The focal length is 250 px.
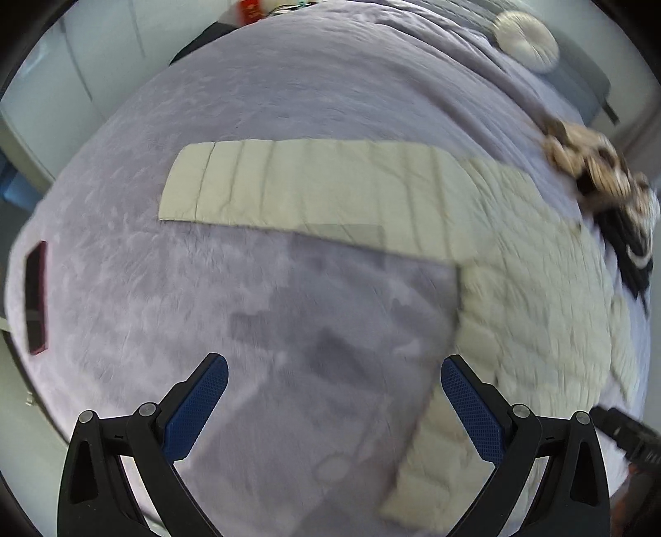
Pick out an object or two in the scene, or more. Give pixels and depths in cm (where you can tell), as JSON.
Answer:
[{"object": "dark phone", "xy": [36, 298]}, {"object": "purple plush blanket", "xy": [206, 310], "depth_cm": 22.5}]

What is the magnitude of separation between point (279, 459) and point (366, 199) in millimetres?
279

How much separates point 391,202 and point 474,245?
11.3cm

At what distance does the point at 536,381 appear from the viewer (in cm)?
21.7

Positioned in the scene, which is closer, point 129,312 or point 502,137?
point 129,312

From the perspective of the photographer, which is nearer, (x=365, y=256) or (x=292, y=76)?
(x=365, y=256)

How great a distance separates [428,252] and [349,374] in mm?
157

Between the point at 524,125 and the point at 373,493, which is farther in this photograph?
the point at 524,125

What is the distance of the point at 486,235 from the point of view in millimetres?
280

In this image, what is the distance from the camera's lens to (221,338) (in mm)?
218

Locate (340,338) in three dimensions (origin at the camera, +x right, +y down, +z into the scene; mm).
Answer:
(7, 52, 236)

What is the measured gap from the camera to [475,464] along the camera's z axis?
171 mm

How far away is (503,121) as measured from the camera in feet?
1.50

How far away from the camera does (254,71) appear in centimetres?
36.4

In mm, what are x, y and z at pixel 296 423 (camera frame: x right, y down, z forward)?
(-31, 123, 200)

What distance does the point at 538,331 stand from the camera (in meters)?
0.24

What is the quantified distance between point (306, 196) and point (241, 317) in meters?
0.15

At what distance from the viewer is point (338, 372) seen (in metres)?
0.22
